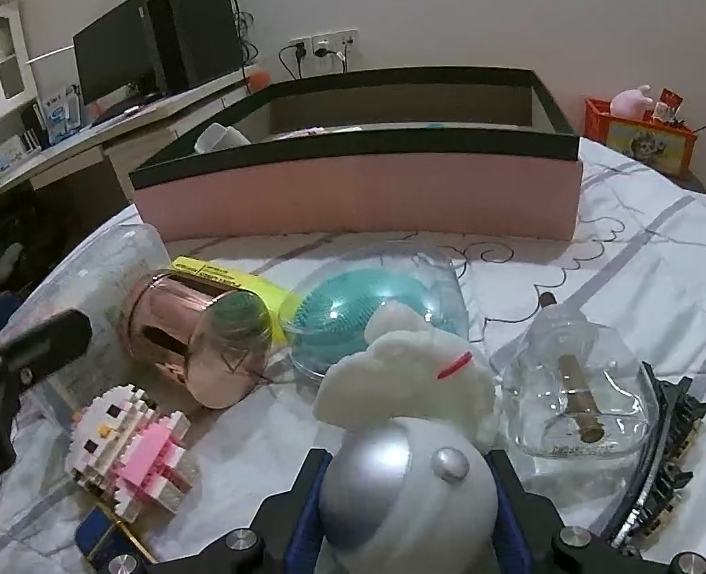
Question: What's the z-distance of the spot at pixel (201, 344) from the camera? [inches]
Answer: 5.3 inches

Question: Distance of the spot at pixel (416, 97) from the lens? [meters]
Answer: 0.384 meters

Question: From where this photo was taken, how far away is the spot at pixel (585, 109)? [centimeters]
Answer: 108.6 centimeters

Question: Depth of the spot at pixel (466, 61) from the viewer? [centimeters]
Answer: 116.1 centimeters

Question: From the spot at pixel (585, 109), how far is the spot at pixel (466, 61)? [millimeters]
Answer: 407 millimeters

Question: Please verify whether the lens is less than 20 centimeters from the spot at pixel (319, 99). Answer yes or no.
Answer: no

